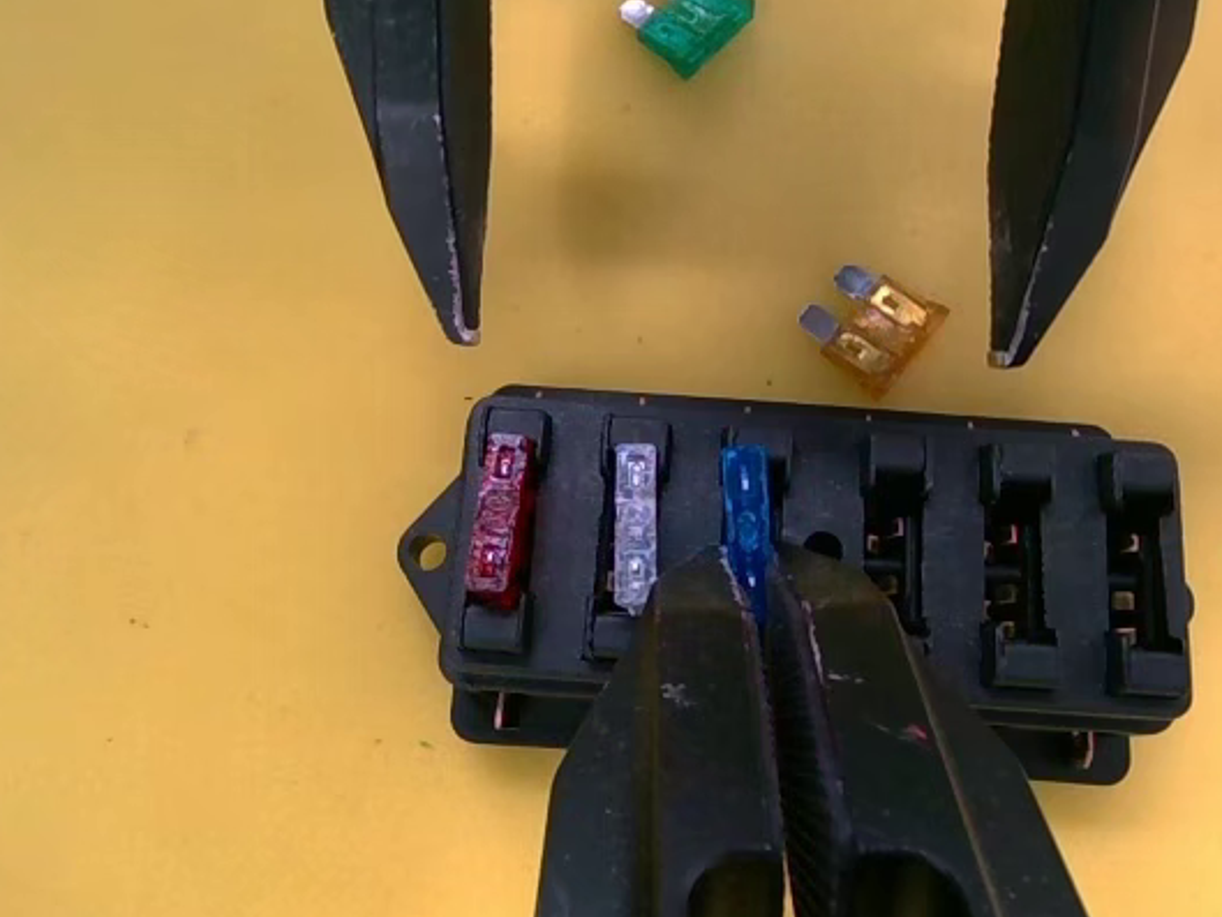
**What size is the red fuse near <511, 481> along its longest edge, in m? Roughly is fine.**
close to 0.02m

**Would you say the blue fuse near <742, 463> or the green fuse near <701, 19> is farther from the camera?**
It would be the green fuse.

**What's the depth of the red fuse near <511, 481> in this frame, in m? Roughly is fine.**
Roughly 0.10m from the viewpoint.

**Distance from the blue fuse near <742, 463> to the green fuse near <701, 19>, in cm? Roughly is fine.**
It comes to 9cm.

